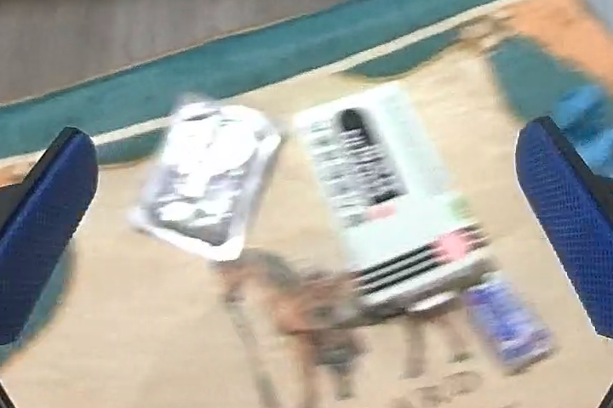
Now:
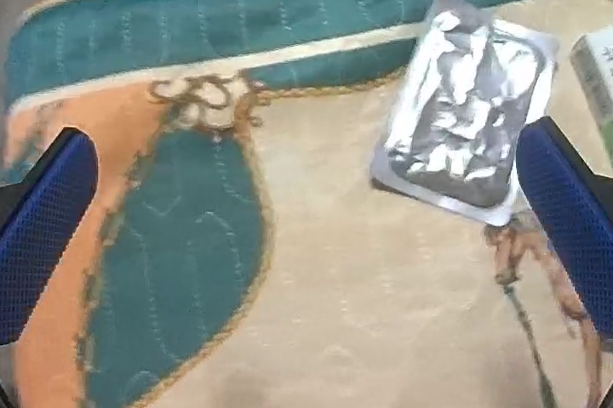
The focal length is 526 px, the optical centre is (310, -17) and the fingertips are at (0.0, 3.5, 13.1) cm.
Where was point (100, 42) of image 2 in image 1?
out of view
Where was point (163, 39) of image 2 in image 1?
[16, 138]
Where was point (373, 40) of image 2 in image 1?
[141, 130]
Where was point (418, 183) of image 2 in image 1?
[167, 228]
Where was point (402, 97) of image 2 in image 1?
[153, 170]
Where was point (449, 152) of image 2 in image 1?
[185, 207]
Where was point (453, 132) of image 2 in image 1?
[185, 194]
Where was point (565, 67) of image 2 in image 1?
[291, 138]
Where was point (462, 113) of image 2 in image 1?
[191, 180]
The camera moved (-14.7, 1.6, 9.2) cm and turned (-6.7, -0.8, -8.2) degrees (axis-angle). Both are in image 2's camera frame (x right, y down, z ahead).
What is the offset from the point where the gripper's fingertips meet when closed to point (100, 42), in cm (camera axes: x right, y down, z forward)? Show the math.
Match in image 1: out of view, so can't triangulate
Depth by eye ≈ 24.0 cm
Right of the camera ≈ -10.2 cm
Down from the camera ≈ 2.9 cm
Offset = (right, down, depth) - fingertips = (-10.2, 2.9, 24.0) - (0.0, 3.5, 13.1) = (-10.2, -0.6, 10.9) cm
Between the fingers? no
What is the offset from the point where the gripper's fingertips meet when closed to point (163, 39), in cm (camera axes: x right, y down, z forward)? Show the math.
Match in image 1: (16, 138)
Lens distortion: too large to triangulate
Depth by eye ≈ 24.1 cm
Right of the camera ≈ -7.0 cm
Down from the camera ≈ 2.7 cm
Offset = (right, down, depth) - fingertips = (-7.0, 2.7, 24.1) - (0.0, 3.5, 13.1) = (-7.0, -0.8, 11.0) cm
Between the fingers? no
